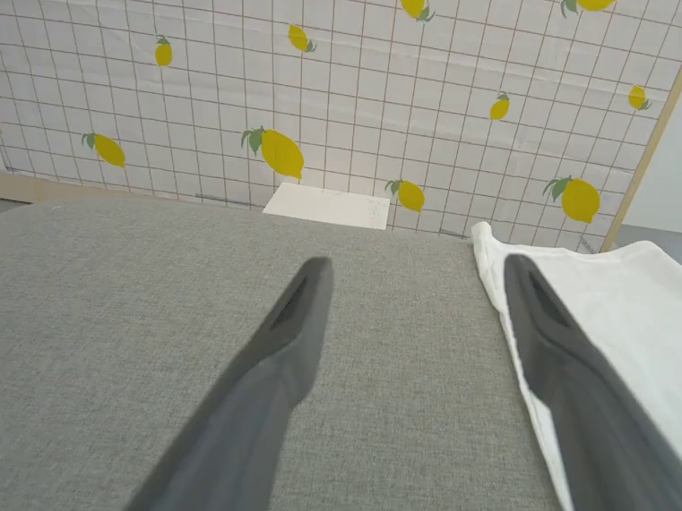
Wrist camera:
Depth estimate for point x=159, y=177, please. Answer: Roughly 94.8 centimeters from the viewpoint.
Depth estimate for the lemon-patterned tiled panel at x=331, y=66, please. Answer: Roughly 76.0 centimeters from the viewpoint.
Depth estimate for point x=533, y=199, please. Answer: Roughly 83.2 centimeters from the viewpoint.
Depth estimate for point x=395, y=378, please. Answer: Roughly 22.6 centimeters from the viewpoint.
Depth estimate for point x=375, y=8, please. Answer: Roughly 69.7 centimeters from the viewpoint.
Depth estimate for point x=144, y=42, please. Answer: Roughly 79.0 centimeters from the viewpoint.
